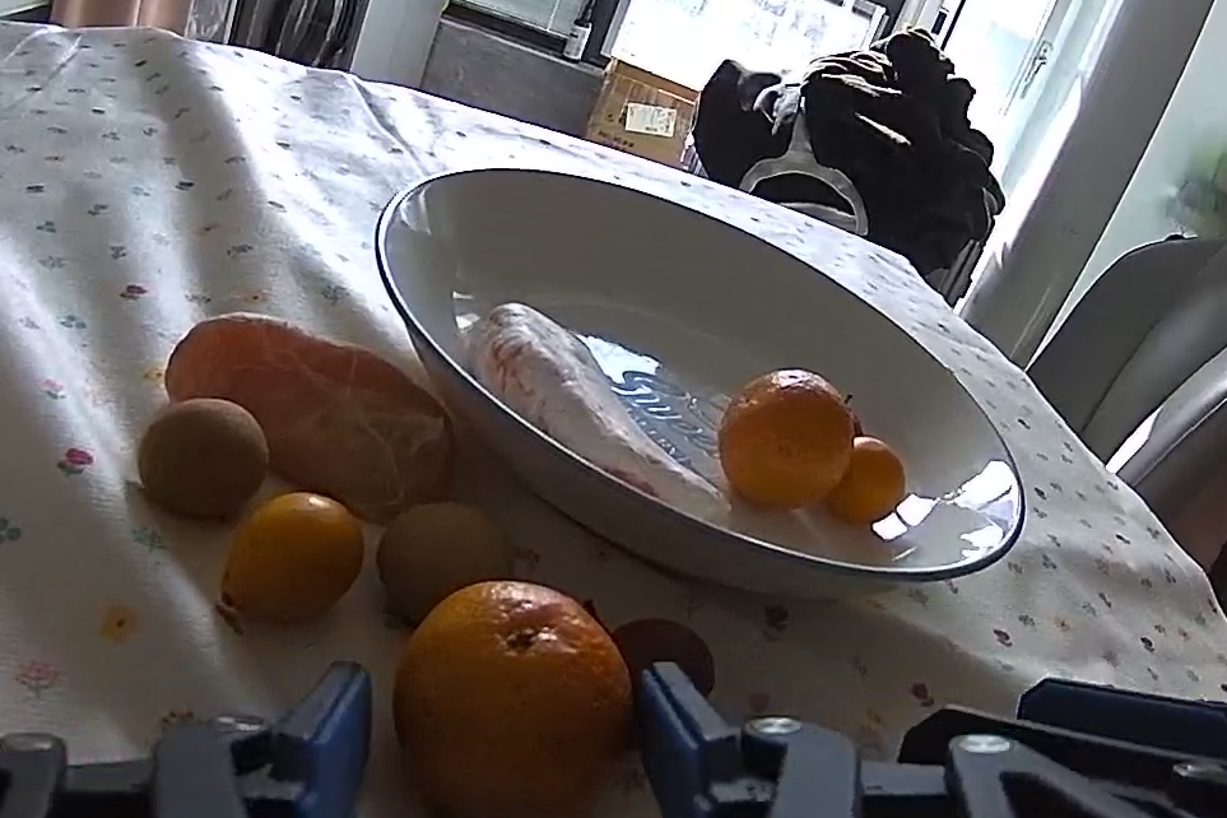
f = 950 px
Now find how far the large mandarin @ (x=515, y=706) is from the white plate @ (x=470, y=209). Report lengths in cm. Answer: roughly 20.2 centimetres
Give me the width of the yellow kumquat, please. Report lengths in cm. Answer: roughly 2.6 centimetres
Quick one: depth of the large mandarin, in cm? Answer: roughly 13.5 centimetres
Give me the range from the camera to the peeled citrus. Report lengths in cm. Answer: roughly 21.4 centimetres
